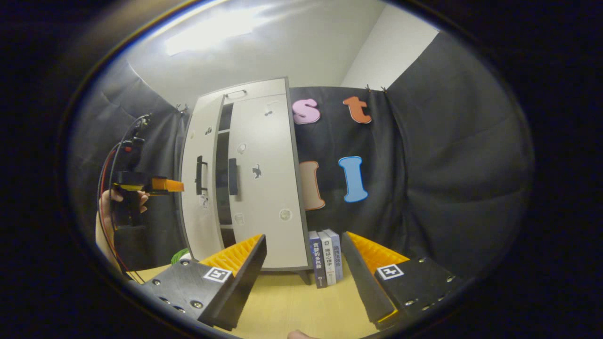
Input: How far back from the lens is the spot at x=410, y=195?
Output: 32.8 inches.
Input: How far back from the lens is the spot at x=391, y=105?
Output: 37.4 inches.
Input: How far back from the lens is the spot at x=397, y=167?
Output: 35.0 inches.
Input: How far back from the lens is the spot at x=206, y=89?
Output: 61.4 inches.
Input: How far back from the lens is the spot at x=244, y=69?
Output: 56.8 inches.
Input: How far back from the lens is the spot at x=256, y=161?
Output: 20.7 inches.
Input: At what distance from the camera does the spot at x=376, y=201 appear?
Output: 34.4 inches.
